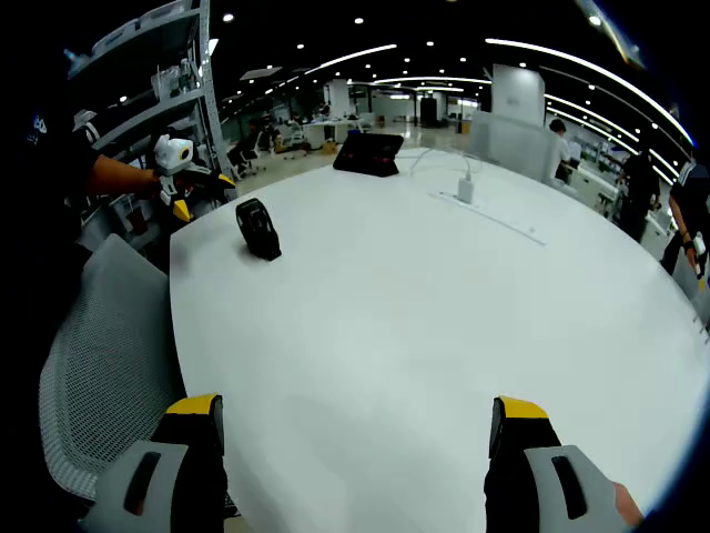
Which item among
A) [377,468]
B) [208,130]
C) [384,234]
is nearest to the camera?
[377,468]

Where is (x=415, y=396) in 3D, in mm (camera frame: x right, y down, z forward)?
(49, 98, 180)

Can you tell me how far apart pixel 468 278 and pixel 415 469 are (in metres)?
0.227

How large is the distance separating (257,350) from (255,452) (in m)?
0.110

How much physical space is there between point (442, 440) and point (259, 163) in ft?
16.359

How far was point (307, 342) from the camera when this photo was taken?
0.758ft

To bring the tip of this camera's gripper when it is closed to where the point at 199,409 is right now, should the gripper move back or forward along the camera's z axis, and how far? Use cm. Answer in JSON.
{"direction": "back", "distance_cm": 4.8}

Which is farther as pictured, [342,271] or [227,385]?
[342,271]

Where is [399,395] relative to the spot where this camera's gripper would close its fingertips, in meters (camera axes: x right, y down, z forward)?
(0.032, 0.035, 0.056)

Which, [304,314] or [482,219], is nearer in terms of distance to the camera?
[304,314]

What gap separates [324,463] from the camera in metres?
0.143

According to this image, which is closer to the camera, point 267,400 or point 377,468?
point 377,468

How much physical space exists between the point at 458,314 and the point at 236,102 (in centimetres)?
634.9

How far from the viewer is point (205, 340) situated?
0.785ft

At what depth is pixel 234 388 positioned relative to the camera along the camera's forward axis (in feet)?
0.639

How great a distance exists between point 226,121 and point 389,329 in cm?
616.3

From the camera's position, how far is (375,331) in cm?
23.3

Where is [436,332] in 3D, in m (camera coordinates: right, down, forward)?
(0.080, 0.051, 0.225)

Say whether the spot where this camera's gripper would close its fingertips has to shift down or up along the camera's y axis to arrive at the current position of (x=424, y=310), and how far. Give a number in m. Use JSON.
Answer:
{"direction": "up", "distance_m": 0.031}

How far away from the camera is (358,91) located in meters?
4.502

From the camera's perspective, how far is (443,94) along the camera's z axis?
417.2 cm

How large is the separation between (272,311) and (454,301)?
0.695 feet

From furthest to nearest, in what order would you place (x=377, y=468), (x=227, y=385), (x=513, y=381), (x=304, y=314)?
(x=304, y=314) > (x=227, y=385) > (x=513, y=381) > (x=377, y=468)

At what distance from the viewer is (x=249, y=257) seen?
1.154 feet

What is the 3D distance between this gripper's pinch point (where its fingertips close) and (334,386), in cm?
7.8

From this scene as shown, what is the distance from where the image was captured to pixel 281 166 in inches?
139.97

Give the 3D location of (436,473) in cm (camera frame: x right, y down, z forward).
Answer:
(6.0, 14.5, 12.7)
